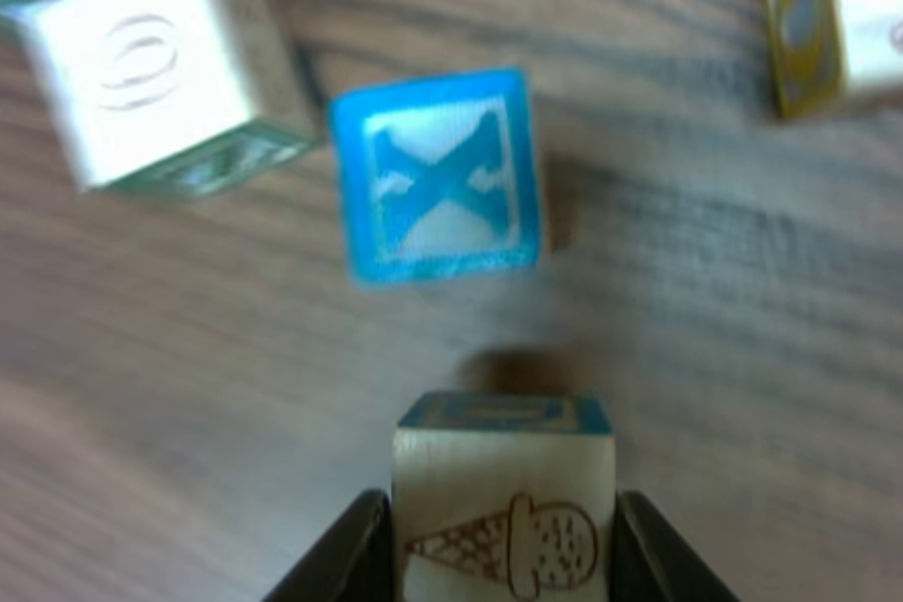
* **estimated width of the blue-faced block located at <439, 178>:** 3 cm
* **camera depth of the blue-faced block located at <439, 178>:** 10 cm
